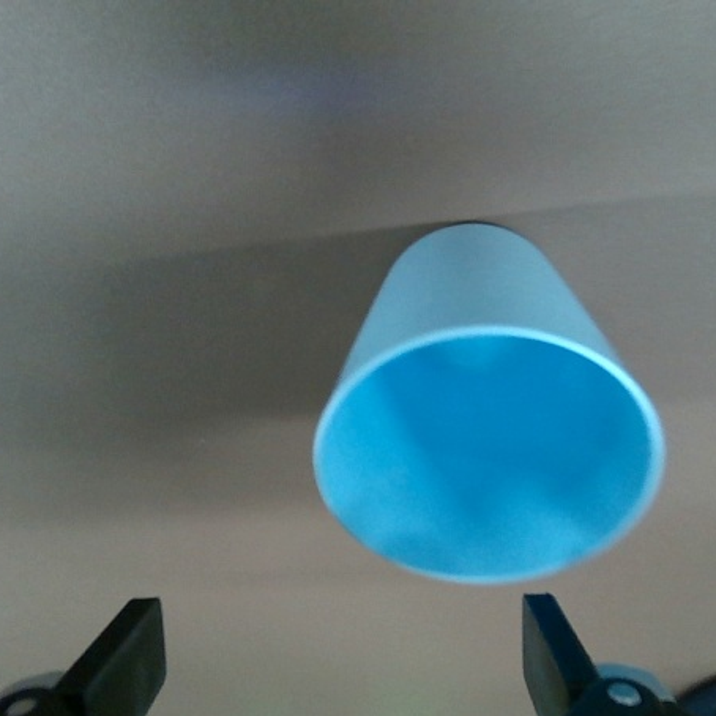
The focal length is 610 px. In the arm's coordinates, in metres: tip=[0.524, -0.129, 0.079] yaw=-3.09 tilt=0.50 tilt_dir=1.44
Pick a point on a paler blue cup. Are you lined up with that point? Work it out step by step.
Paler blue cup: at (492, 445)
Where the gripper would land: (375, 413)
Gap right in the picture ≈ 0.040 m
Gap up in the picture ≈ 0.021 m (measured parallel to the ground, though from here the point appears below the landing spot)
Picture right, in the arm's axes = (cos(yaw), sin(yaw)) = (cos(-3.09), sin(-3.09)) = (-0.999, -0.052)
Picture up, in the arm's axes = (-sin(yaw), cos(yaw)) = (0.052, -0.999)
Move = gap right × picture right + gap up × picture up = 0.040 × (-0.999, -0.052) + 0.021 × (0.052, -0.999) = (-0.039, -0.023) m
Goal = tip + move = (0.524, -0.129) + (-0.039, -0.023) = (0.485, -0.152) m
Length of the move = √((-0.039)² + (-0.023)²) = 0.045 m
Lined up (within 0.02 m)? 0.045 ≥ 0.02, so no
